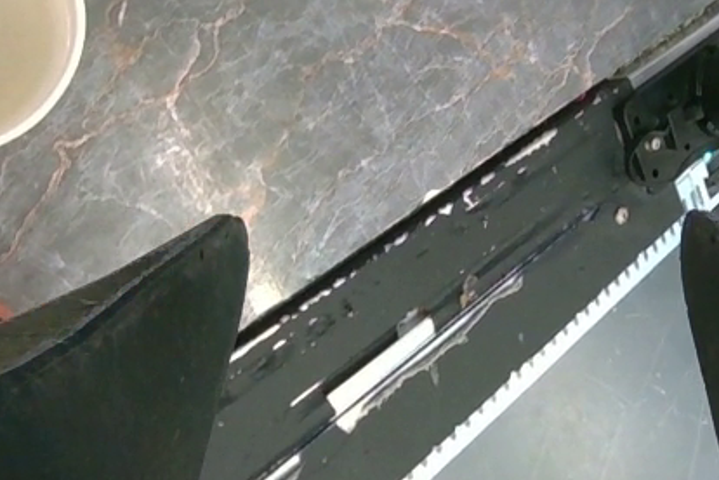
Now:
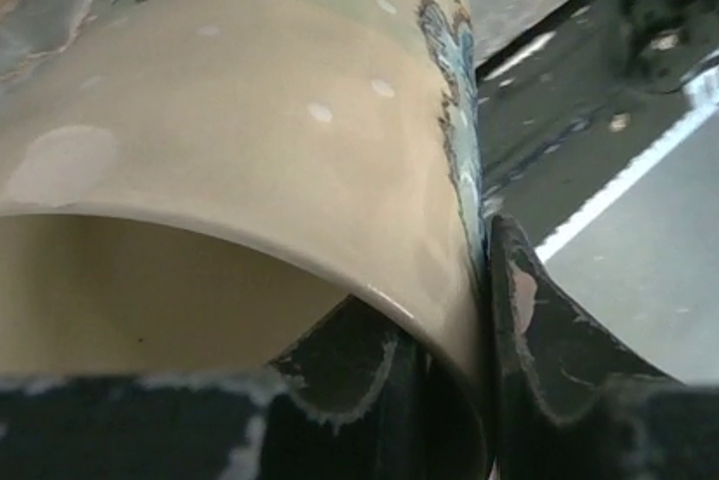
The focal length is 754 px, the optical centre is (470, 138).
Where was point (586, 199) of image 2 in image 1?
[599, 289]
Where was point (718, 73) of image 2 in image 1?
[702, 185]
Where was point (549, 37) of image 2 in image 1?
[554, 133]
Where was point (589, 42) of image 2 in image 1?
[589, 142]
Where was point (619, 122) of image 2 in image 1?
[622, 216]
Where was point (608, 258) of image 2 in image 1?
[626, 355]
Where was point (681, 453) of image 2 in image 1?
on the gripper
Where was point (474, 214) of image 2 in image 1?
moved
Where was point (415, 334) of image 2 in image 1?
on the gripper
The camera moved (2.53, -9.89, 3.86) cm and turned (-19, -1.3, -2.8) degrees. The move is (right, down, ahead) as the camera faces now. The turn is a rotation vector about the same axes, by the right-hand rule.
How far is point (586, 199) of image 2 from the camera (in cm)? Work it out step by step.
In image 1: (599, 289)
Lens distortion: small
Corrected for the turn = (599, 289) rotated by (19, 1.3, 2.8) degrees = (614, 43)
Parallax in y = 43 − 199 = -156 px
Pixels from centre = 43 − 138 = -95 px
Depth = (focal length × move down − pixels from centre × move ahead) ÷ parallax = (754 × (-9.89) − (-95) × 3.86) ÷ (-156) = (-7457.06 − (-366.7)) ÷ (-156) = -7090.36 ÷ (-156) = 45.5 cm
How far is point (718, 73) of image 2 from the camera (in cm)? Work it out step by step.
In image 1: (702, 185)
Lens distortion: small
Corrected for the turn = (702, 185) rotated by (19, 1.3, 2.8) degrees = (733, -58)
Parallax in y = -58 − 73 = -131 px
Pixels from centre = -58 − 138 = -196 px
Depth = (focal length × move down − pixels from centre × move ahead) ÷ parallax = (754 × (-9.89) − (-196) × 3.86) ÷ (-131) = (-7457.06 − (-756.56)) ÷ (-131) = -6700.5 ÷ (-131) = 51.1 cm
